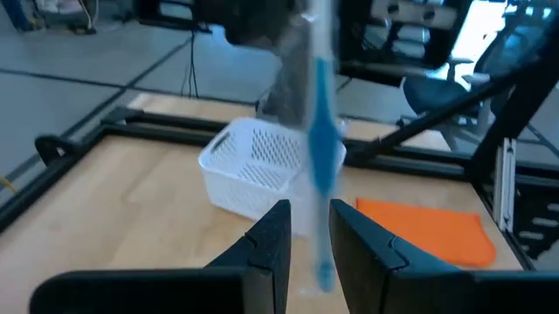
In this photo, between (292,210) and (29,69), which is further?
(29,69)

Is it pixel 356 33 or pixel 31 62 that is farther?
pixel 31 62

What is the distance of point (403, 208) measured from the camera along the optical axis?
1.524 feet

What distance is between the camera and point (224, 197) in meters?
0.413

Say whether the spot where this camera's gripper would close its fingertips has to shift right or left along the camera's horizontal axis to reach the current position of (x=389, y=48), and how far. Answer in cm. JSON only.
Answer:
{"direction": "right", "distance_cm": 5.3}

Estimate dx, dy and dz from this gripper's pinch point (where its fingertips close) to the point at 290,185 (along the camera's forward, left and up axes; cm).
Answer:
(37.0, -0.4, -2.4)

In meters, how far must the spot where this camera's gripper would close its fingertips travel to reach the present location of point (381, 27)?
0.114

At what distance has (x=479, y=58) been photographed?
1.943 metres

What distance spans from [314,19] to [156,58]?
134.95 inches

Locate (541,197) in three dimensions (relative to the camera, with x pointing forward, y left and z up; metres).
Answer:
(0.522, -0.485, -0.070)

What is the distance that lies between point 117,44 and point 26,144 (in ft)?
6.430

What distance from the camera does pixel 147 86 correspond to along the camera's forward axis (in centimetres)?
252.1

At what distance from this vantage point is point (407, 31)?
16.1 centimetres

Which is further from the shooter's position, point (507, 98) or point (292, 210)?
point (507, 98)

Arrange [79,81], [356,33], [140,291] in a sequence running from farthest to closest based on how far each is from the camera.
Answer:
[79,81] > [356,33] > [140,291]

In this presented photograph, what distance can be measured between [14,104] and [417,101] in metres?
2.933

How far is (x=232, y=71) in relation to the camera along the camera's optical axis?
2.937 meters

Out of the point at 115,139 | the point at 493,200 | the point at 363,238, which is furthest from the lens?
the point at 115,139

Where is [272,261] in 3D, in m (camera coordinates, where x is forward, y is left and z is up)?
(0.062, 0.002, -0.022)

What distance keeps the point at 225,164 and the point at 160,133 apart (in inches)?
6.98

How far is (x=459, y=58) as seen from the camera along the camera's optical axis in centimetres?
202.3

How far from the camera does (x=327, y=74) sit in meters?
0.093

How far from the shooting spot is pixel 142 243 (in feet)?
1.243

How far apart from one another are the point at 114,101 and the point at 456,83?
2.605 metres

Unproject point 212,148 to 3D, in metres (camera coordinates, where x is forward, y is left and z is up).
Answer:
(0.420, 0.103, 0.017)

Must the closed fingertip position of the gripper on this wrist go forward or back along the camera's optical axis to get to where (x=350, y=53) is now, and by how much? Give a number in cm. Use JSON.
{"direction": "forward", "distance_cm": 4.7}

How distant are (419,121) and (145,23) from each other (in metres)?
0.445
